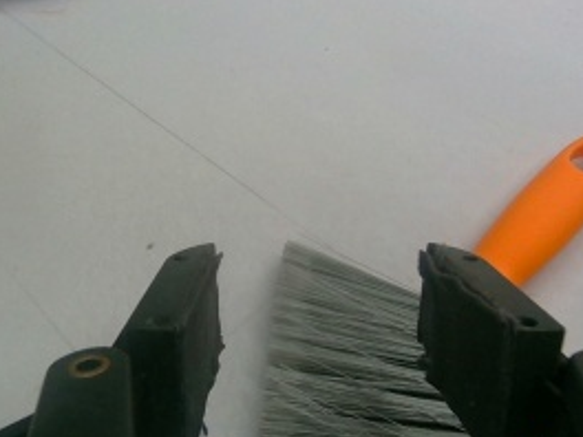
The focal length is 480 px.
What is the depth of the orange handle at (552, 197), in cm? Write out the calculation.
Actual size ≈ 2.6 cm
Edge pixels: (532, 179), (581, 223)
Size in pixels = √((581 - 532)² + (223 - 179)²) = 66 px
Depth = focal length · actual size / size in pixels = 480 · 2.6 / 66 = 18.9 cm
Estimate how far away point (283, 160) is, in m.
0.215
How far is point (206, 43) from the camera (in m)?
0.271
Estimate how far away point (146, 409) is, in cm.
7.2
